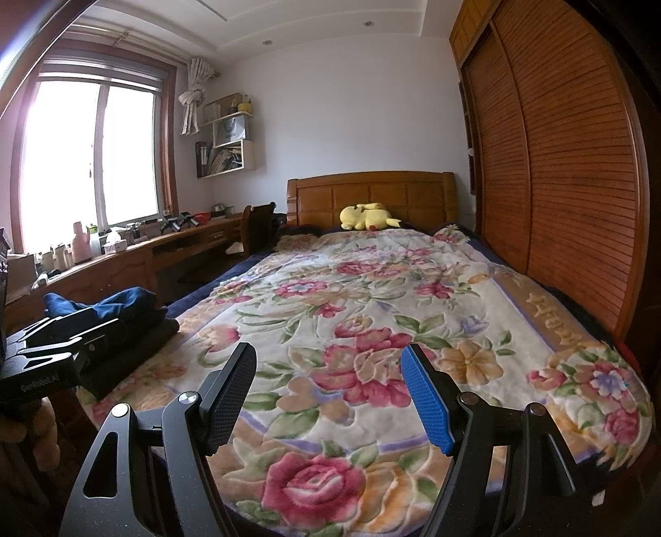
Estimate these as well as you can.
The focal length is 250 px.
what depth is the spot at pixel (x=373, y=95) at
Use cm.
~167 centimetres
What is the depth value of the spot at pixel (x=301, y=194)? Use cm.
~196 centimetres
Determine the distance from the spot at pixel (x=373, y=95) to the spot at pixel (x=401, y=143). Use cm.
~46 centimetres
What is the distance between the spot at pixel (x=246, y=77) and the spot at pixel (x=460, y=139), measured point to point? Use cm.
~188 centimetres
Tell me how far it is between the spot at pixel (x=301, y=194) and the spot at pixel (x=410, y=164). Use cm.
~88 centimetres
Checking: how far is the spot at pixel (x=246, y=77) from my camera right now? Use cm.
~170 centimetres
